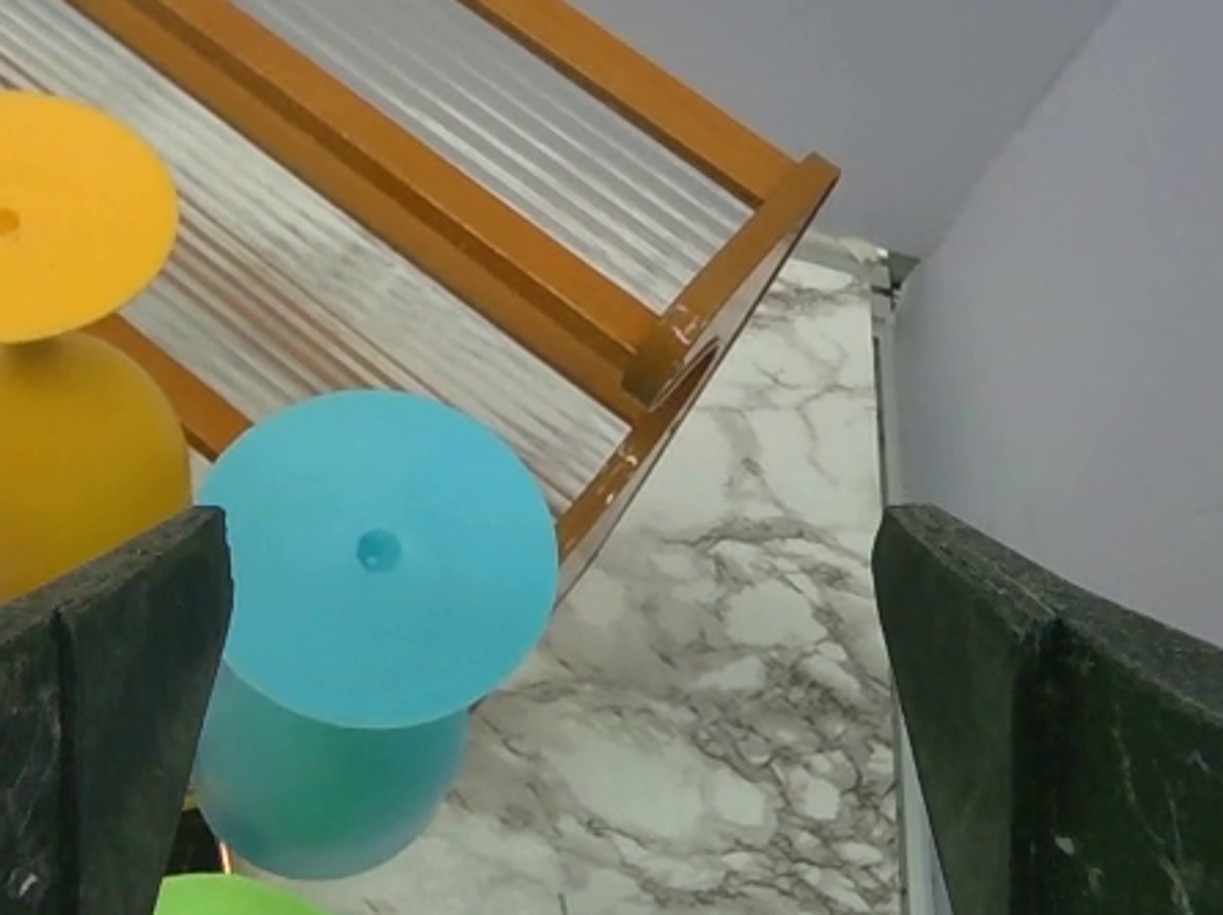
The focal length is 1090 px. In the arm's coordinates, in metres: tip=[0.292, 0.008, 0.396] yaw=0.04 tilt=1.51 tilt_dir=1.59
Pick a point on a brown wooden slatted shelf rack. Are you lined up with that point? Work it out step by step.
Brown wooden slatted shelf rack: at (454, 199)
Going straight down, the gripper lands at: (464, 708)
Gap right in the picture: about -0.009 m
Gap up in the picture: about 0.147 m
Picture right, in the arm's axes = (cos(yaw), sin(yaw)) = (cos(0.04), sin(0.04)) = (0.999, 0.040)
Picture up, in the arm's axes = (-sin(yaw), cos(yaw)) = (-0.040, 0.999)
Move = gap right * picture right + gap up * picture up = -0.009 * (0.999, 0.040) + 0.147 * (-0.040, 0.999) = (-0.015, 0.146) m
New position = tip + move = (0.292, 0.008) + (-0.015, 0.146) = (0.277, 0.154) m
Length of the move = sqrt((-0.015)^2 + 0.146^2) = 0.147 m
Lined up (within 0.02 m)? 0.147 >= 0.02, so no
